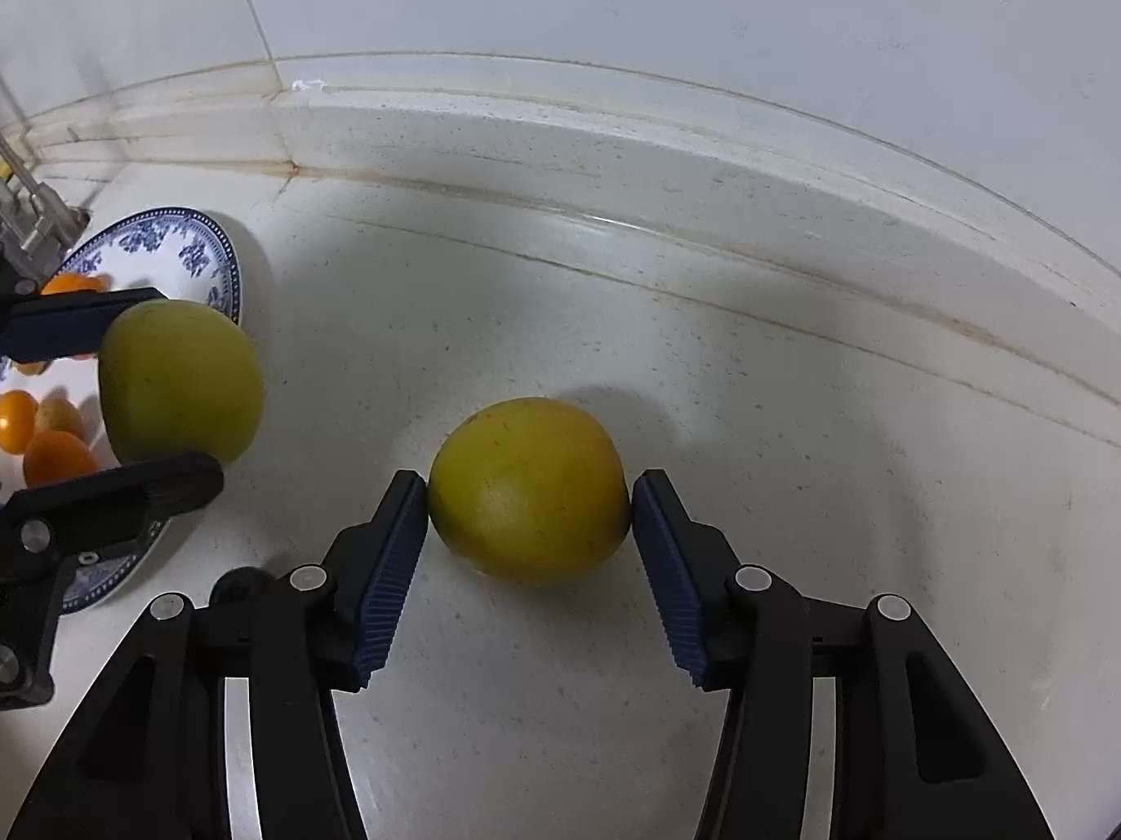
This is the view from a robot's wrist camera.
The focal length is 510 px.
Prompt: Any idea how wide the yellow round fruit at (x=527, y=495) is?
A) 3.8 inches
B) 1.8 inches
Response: B

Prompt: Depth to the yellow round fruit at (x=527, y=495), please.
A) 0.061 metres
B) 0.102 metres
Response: B

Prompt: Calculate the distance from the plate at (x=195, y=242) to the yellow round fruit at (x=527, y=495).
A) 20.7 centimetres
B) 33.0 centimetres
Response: A

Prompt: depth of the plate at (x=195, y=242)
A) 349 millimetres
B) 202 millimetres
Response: B

